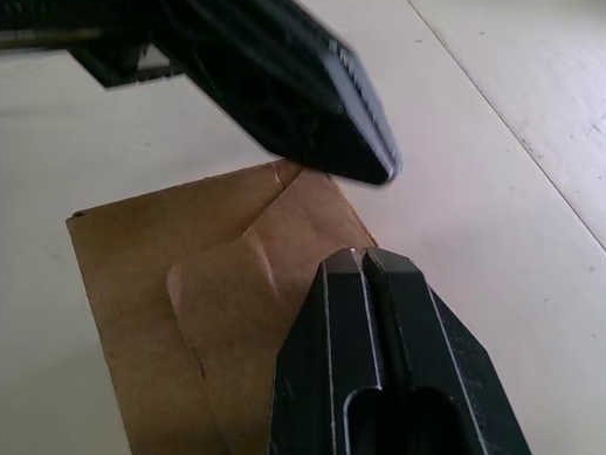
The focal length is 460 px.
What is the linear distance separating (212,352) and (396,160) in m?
0.059

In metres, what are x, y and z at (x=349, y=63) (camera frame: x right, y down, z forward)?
(0.010, -0.036, 0.100)

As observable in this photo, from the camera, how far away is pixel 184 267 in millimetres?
103

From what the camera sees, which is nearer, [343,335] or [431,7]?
[343,335]

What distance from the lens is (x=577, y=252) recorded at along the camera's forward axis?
0.638ft

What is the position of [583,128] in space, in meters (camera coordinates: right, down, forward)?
(0.151, -0.054, 0.245)

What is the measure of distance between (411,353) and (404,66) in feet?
0.739

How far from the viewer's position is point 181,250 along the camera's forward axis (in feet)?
0.345

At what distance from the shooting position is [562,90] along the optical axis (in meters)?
0.262

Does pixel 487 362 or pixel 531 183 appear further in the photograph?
pixel 531 183

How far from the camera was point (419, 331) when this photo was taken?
0.066 metres

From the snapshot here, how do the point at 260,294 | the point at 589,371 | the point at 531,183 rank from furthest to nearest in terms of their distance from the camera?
the point at 531,183 > the point at 589,371 > the point at 260,294

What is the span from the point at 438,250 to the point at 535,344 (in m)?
0.050

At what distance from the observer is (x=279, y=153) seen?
0.109 m

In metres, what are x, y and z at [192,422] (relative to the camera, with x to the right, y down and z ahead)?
(-0.021, 0.037, 0.087)

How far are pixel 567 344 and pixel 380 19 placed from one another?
0.211 m

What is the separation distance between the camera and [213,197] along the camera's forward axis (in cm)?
11.2

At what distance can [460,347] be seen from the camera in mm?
65

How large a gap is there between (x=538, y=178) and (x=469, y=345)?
0.596 feet

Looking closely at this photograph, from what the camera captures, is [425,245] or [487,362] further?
[425,245]

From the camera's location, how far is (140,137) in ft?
0.646

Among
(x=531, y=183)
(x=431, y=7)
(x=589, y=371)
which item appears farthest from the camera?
(x=431, y=7)

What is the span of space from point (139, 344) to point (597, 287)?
0.179 m
